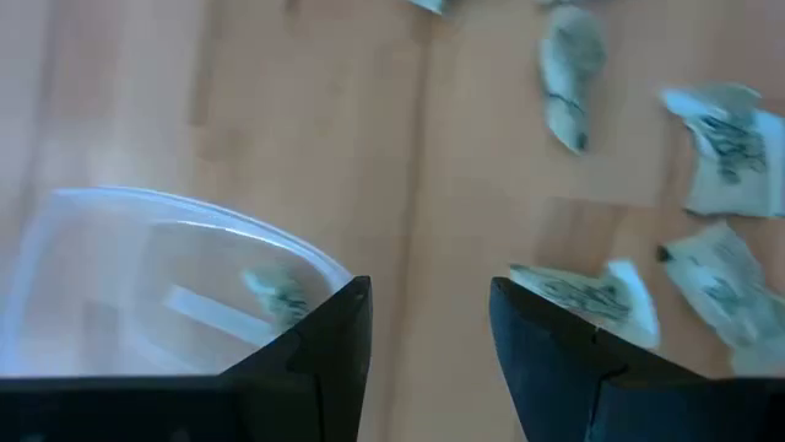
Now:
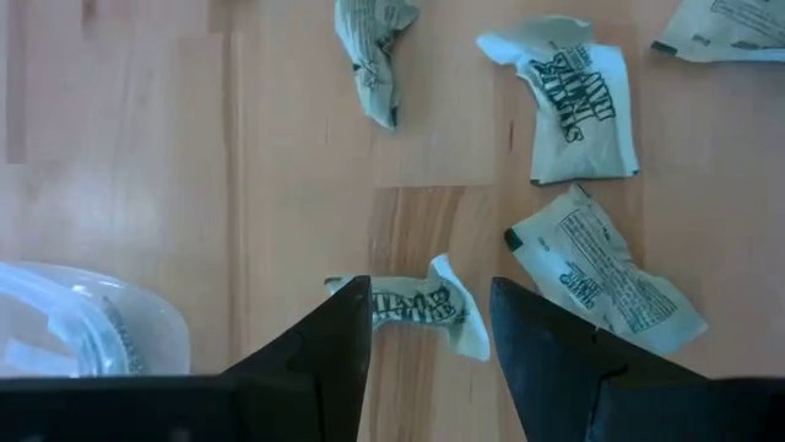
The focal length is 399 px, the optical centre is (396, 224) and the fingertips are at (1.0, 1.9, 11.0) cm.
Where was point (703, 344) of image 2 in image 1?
out of view
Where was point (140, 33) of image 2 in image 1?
[340, 35]
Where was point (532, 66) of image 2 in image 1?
[704, 120]
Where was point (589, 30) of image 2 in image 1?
[760, 100]
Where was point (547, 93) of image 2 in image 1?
[714, 144]
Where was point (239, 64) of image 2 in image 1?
[435, 74]
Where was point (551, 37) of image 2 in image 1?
[727, 101]
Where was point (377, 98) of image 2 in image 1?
[568, 125]
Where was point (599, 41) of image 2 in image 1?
[766, 110]
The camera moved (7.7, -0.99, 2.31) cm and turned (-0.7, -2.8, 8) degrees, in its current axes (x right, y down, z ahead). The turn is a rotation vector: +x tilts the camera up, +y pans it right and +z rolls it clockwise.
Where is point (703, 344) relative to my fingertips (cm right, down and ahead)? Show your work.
In image 1: out of view, so can't triangulate
Depth by eye ≈ 11.4 cm
Right of the camera = (x − centre x) × depth / focal length = (703 − 396) × 11.4 / 399 = 8.8 cm
Down from the camera = (y − centre y) × depth / focal length = (344 − 224) × 11.4 / 399 = 3.4 cm
From the fingertips = (right, down, depth) − fingertips = (8.8, 3.4, 11.4) − (1.0, 1.9, 11.0) = (7.8, 1.5, 0.4) cm
Between the fingers? no
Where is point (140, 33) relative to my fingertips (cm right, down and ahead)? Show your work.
In image 1: (340, 35)
Lens distortion: small
Without the rotation = (340, 35) rotated by (0.7, 2.8, -8) degrees = (333, 39)
Disparity in x = 333 − 140 = 193 px
Pixels from centre = 333 − 396 = -63 px
Depth = (focal length × move right − pixels from centre × move ahead) / disparity = (399 × 7.7 − (-63) × 2.31) / 193 = (3072.3 − (-145.53)) / 193 = 3217.83 / 193 = 16.7 cm
Right of the camera ≈ -10.9 cm
Down from the camera ≈ -8.1 cm
From the fingertips = (right, down, depth) − fingertips = (-10.9, -8.1, 16.7) − (1.0, 1.9, 11.0) = (-11.9, -10.0, 5.7) cm
Between the fingers? no
